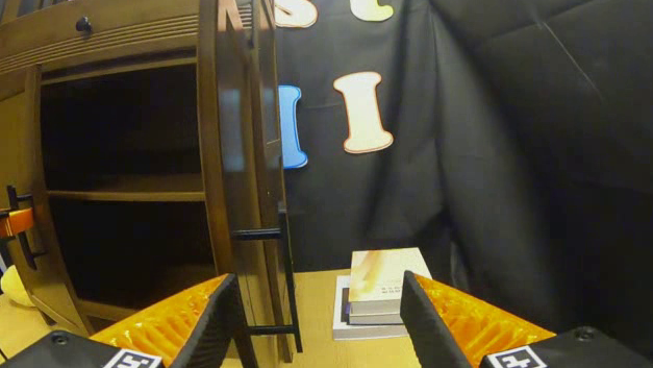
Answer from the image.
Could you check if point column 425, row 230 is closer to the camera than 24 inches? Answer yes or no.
No.

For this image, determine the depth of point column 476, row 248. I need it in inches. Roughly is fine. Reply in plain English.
From where the picture was taken, point column 476, row 248 is about 39 inches away.

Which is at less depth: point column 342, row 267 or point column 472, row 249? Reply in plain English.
Between point column 342, row 267 and point column 472, row 249, the one more in the foreground is point column 472, row 249.

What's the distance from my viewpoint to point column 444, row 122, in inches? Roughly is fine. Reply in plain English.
As far as I can tell, point column 444, row 122 is 43 inches from the camera.

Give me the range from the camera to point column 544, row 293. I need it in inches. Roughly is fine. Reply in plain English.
The distance between the camera and point column 544, row 293 comes out to 28 inches.

